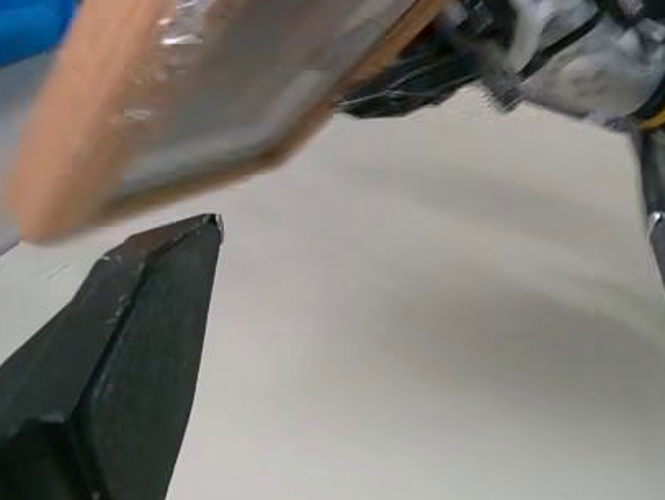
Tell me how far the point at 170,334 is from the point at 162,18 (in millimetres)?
81

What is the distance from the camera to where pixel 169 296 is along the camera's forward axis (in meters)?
0.082

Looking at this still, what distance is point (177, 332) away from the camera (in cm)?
8.5

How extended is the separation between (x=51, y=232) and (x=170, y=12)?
8.8 cm

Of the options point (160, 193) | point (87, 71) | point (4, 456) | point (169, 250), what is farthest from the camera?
point (160, 193)

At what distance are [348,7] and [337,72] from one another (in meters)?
0.040

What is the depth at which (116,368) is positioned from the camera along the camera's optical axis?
0.225 feet

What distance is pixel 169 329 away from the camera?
0.082 meters

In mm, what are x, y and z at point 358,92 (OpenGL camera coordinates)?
(10, 62, -248)

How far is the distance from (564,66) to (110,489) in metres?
0.295

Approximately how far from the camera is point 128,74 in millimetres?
147

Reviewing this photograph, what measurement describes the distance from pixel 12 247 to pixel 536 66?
274 millimetres

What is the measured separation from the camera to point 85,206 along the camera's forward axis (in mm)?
188

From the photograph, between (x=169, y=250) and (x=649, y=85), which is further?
(x=649, y=85)

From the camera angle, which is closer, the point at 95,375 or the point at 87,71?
the point at 95,375

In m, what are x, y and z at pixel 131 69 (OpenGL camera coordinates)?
(-0.045, 0.041, -0.146)

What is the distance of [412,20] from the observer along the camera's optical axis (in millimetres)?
205

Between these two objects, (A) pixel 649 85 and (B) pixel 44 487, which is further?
(A) pixel 649 85

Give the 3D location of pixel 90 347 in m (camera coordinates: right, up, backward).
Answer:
(-0.024, -0.010, -0.068)

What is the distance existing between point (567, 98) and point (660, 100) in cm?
6.0

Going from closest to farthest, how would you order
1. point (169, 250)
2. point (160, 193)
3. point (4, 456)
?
point (4, 456), point (169, 250), point (160, 193)

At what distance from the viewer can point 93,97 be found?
0.154 m

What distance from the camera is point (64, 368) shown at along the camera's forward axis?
2.60 inches
